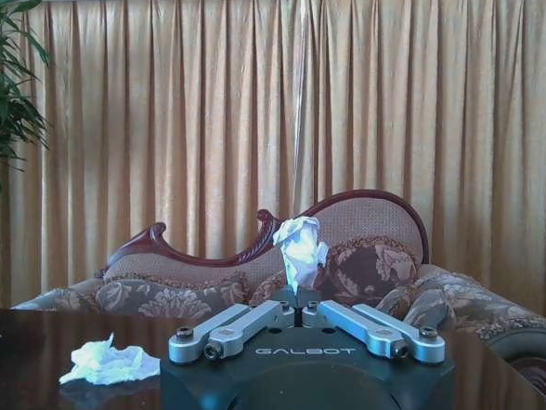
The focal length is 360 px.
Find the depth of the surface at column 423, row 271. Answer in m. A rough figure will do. 1.6 m or so.
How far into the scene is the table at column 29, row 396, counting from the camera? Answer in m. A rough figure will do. I'd estimate 0.4 m.
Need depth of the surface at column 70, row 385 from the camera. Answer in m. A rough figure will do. Estimated at 0.4 m.
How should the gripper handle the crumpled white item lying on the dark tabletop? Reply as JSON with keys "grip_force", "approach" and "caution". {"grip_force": "light", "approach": "pinch a raised fold from above", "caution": "looks thin and soft, so it may tear or slip if pulled hard"}
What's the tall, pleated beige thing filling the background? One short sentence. It's a curtain.
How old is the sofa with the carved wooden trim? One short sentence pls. I can't tell the sofa's age from the photo.
